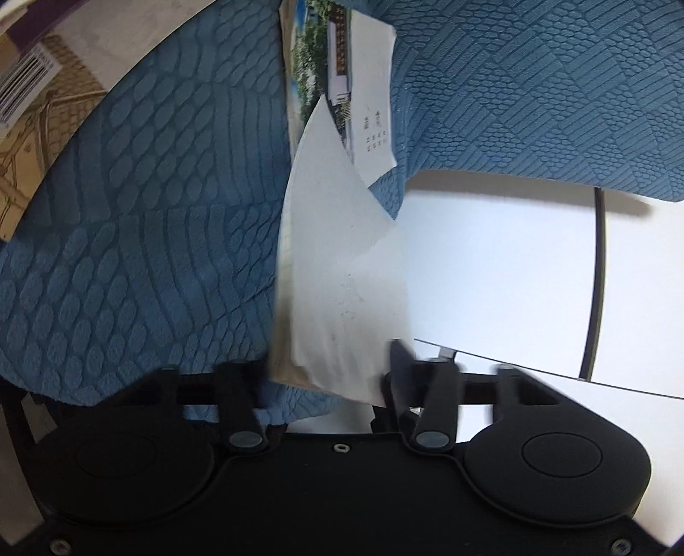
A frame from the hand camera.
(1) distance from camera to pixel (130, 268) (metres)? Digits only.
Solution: 0.101
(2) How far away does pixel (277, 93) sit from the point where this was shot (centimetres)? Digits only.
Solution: 15.7
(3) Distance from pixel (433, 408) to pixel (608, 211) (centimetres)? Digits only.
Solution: 60.7
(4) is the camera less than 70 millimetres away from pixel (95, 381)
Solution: nope
